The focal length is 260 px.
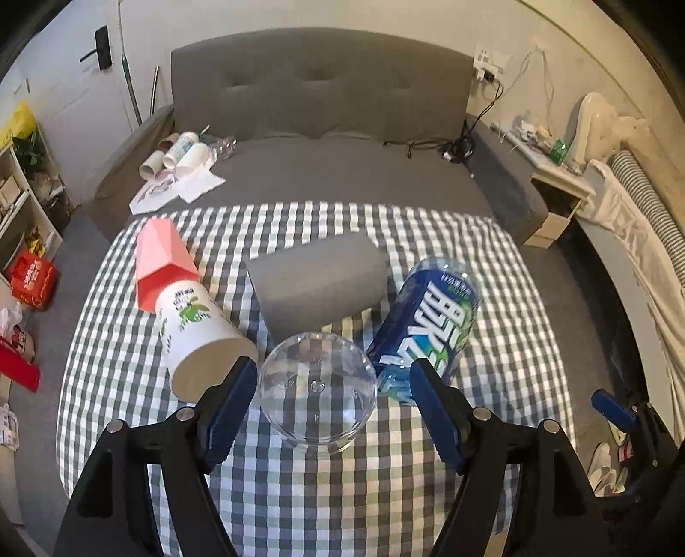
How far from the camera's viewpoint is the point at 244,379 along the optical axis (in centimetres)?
9.7

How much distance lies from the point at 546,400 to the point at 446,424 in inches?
9.45

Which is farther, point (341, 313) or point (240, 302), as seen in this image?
point (240, 302)

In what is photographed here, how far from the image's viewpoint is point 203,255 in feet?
0.890

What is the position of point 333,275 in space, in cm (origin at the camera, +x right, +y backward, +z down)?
(0.1, -18.8, -1.3)

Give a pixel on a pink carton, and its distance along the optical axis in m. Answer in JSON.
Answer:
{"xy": [160, 264], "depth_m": 0.188}

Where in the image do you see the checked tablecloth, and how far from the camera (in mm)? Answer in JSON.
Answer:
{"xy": [325, 492], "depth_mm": 157}

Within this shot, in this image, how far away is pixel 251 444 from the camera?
17.5 centimetres

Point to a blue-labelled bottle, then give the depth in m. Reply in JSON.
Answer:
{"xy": [428, 334], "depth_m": 0.164}

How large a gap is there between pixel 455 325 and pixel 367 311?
0.308 feet

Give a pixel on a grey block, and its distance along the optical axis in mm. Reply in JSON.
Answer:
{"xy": [319, 282], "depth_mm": 184}

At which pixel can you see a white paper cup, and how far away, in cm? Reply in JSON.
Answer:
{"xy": [201, 336], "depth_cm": 15.1}

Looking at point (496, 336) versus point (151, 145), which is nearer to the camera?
point (496, 336)

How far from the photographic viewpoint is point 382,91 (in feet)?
2.399

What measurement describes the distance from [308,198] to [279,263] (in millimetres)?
520

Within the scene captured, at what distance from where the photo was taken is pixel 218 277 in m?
0.257

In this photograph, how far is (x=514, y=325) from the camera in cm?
24.5

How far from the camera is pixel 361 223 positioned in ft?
1.011

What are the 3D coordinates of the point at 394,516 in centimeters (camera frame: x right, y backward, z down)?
(4.8, -14.6, 17.3)

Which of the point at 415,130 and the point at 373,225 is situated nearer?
the point at 373,225

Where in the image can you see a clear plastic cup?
(318, 387)

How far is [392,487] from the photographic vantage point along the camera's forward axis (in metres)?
0.160

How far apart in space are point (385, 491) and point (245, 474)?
108 mm
